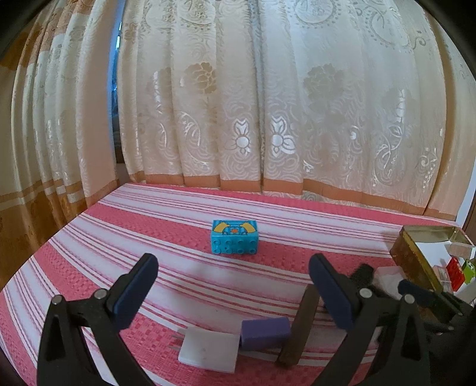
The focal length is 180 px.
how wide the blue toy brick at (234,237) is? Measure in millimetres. 63 mm.
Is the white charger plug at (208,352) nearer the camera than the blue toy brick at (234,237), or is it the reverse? The white charger plug.
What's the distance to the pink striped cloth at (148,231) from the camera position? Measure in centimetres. 28.7 cm.
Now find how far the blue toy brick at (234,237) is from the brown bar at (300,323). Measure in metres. 0.137 m.
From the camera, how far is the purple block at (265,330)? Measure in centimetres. 11.6 cm.
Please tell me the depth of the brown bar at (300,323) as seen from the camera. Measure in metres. 0.128 m.
